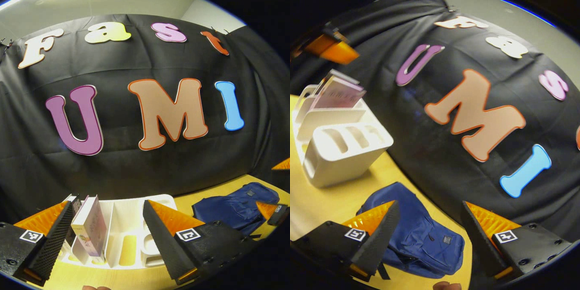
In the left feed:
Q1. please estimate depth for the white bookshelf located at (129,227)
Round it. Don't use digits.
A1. forty centimetres

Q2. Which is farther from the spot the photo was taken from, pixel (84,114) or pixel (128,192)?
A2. pixel (128,192)

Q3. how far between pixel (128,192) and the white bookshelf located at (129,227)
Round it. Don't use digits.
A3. twenty-two centimetres

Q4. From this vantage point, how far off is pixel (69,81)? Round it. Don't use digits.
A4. forty-six centimetres

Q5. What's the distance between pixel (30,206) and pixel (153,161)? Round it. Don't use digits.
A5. sixty-five centimetres

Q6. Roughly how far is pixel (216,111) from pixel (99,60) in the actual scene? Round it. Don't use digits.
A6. sixty-one centimetres

